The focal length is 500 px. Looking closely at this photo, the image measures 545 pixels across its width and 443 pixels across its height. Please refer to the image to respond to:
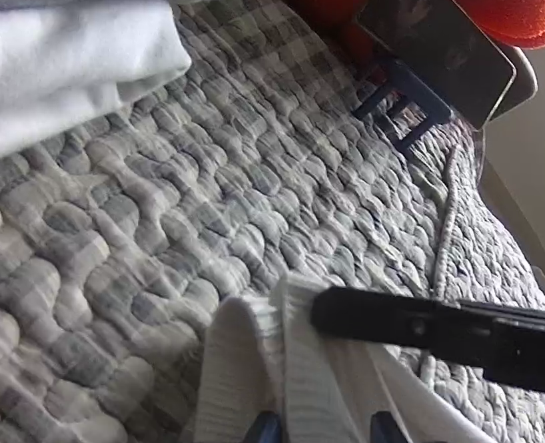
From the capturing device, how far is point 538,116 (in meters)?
2.01

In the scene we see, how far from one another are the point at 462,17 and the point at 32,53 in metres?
0.37

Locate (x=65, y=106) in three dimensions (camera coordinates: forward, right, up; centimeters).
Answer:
(15.1, -6.8, 3.9)

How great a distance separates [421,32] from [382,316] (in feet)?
0.98

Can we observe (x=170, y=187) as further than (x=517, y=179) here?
No

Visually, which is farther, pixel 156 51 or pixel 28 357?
pixel 156 51

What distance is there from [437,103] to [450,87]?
30 mm

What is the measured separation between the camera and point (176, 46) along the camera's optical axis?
7.19 inches

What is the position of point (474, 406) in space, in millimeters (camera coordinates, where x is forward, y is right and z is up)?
(263, 119, -107)

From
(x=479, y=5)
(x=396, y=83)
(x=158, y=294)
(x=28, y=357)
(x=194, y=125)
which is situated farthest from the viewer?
(x=479, y=5)

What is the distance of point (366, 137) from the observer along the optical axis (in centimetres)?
38.4

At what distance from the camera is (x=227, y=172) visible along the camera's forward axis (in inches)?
9.91

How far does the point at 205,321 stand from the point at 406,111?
379mm

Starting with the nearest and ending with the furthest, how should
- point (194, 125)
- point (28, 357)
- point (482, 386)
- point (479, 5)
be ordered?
point (28, 357) < point (194, 125) < point (482, 386) < point (479, 5)

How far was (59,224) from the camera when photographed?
0.17m

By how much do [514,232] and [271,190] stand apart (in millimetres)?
2310

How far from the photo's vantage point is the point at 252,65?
0.32m

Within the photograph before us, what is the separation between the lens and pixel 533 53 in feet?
6.23

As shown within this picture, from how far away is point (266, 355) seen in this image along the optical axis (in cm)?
15.7

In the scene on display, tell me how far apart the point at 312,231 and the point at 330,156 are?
7.7 cm

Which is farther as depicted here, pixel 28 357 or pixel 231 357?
pixel 231 357

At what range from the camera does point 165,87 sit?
258 millimetres

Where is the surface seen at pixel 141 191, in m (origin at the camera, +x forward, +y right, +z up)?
(0.204, -0.055, 0.013)
